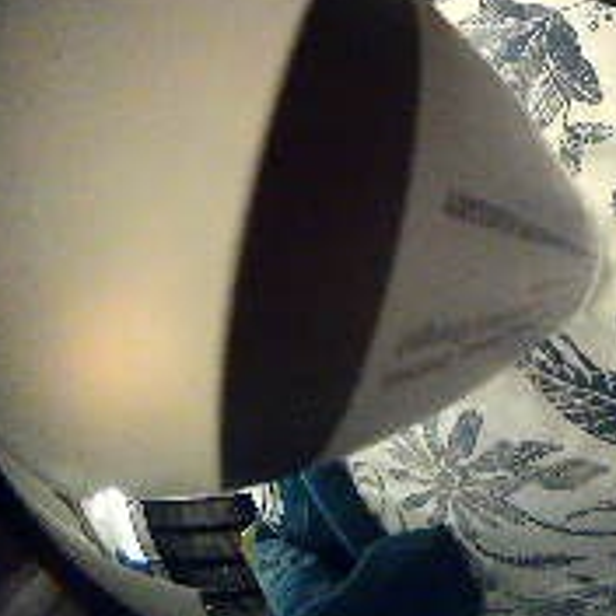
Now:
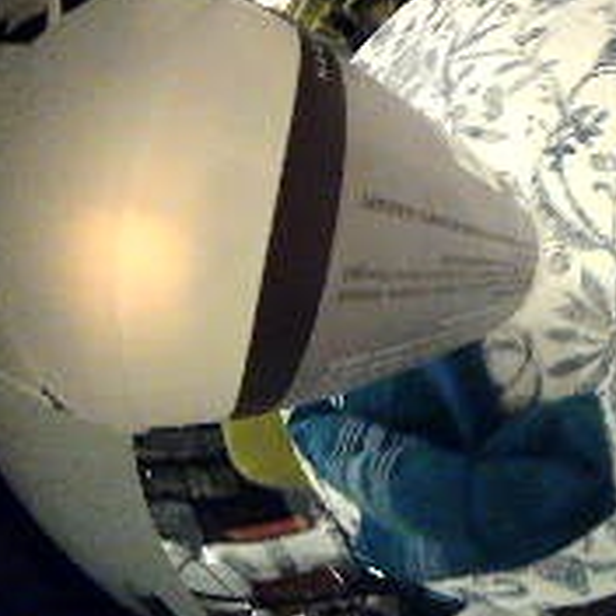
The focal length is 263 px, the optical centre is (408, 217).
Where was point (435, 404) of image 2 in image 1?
[329, 530]
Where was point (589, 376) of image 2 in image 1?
[434, 511]
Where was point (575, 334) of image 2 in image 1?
[408, 474]
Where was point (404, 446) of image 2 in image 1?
[304, 563]
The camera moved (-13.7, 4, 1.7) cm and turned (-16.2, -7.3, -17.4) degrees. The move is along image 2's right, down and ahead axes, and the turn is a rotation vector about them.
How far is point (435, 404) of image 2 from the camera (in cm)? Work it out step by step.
Match in image 1: (329, 530)
Lens distortion: too large to triangulate
Estimated depth: about 18.3 cm
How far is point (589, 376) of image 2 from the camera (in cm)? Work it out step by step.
Match in image 1: (434, 511)
Lens distortion: too large to triangulate
Estimated depth: about 13.4 cm
